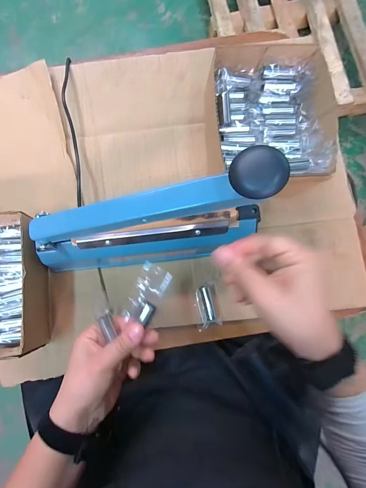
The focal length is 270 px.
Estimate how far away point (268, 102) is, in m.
0.377
